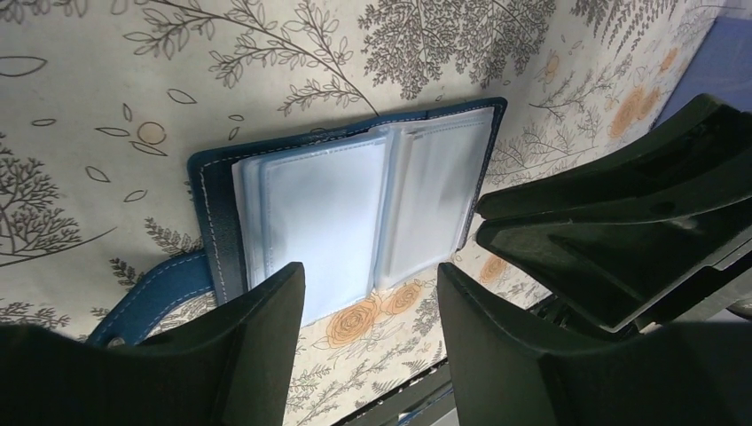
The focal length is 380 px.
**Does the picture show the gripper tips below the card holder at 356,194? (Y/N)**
Y

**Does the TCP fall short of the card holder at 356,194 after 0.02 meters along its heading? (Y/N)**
Y

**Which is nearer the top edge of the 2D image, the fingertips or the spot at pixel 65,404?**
the fingertips

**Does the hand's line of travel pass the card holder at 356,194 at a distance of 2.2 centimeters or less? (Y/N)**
Y

